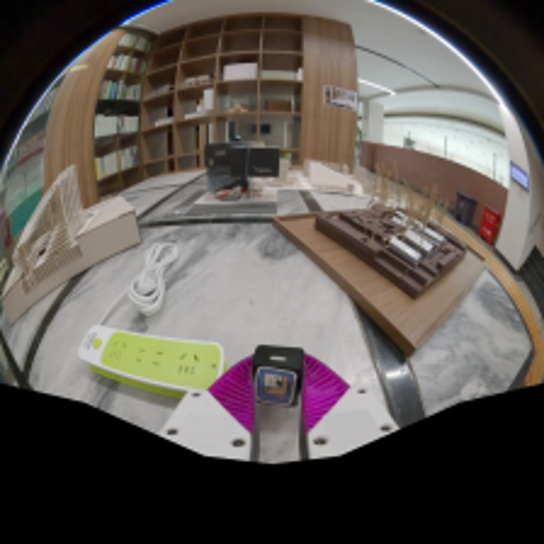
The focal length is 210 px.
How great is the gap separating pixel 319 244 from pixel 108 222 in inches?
19.04

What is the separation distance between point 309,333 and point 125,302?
29.2 centimetres

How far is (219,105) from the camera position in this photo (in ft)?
6.863

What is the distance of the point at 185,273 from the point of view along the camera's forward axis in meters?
0.357

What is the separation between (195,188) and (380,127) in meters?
7.479

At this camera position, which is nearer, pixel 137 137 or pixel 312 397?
pixel 312 397

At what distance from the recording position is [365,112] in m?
5.138

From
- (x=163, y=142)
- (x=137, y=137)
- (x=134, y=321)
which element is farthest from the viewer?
(x=163, y=142)

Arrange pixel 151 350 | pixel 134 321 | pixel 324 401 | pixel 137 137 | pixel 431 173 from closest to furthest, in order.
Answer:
pixel 324 401, pixel 151 350, pixel 134 321, pixel 137 137, pixel 431 173

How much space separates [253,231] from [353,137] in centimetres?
260.1

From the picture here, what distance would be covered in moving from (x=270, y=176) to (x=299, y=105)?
2.668 metres

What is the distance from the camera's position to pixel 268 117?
2.325 m

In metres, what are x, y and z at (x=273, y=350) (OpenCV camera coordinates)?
(0.001, 0.054, 0.138)

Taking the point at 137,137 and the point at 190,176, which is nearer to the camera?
the point at 190,176

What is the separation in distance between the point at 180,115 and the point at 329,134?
6.492ft

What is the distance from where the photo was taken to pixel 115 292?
0.990 ft

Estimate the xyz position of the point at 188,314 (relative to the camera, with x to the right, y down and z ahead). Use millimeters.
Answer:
(-117, 60, 277)

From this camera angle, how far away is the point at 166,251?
38.9 centimetres

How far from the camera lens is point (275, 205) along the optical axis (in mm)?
654

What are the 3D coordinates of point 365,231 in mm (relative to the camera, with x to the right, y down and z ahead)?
(208, -89, 438)

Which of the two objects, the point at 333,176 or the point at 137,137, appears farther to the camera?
the point at 137,137

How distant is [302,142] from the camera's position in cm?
224.9

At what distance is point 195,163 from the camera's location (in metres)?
3.068
